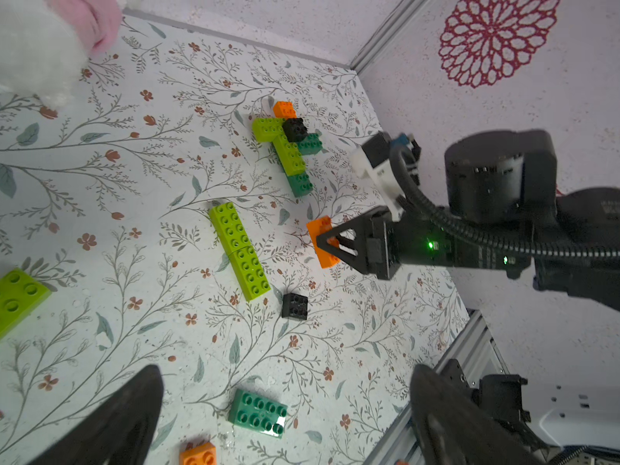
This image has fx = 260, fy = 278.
pixel [261, 103] range from camera: 488 mm
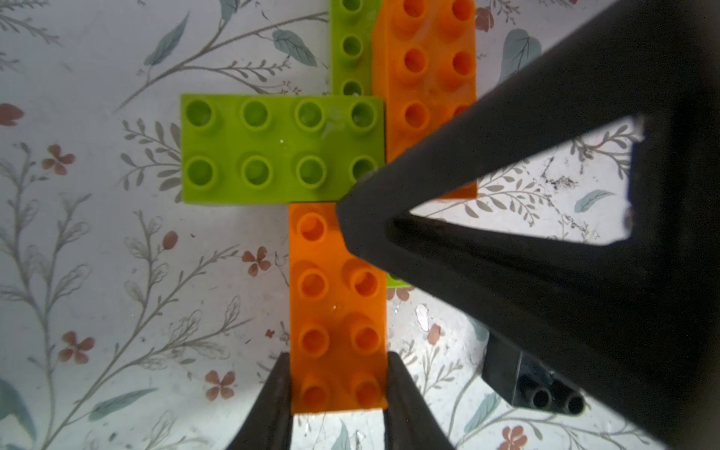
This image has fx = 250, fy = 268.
pixel [250, 24] range from camera: 110 mm
